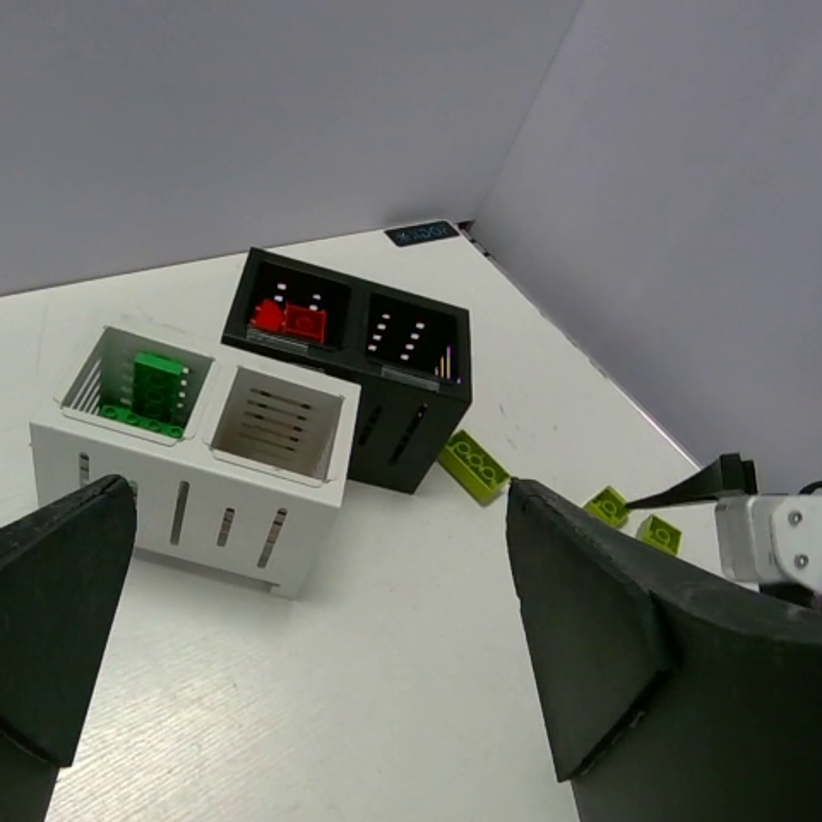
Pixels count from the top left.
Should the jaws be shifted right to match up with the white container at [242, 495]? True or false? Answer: False.
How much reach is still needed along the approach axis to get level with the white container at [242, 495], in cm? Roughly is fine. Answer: 14 centimeters.
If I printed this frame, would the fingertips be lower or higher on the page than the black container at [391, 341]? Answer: Lower.
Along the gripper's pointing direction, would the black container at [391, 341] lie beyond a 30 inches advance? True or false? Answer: False.
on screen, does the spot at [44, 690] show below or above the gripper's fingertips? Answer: Below.
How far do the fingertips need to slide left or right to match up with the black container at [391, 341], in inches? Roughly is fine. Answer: Right 2 inches.
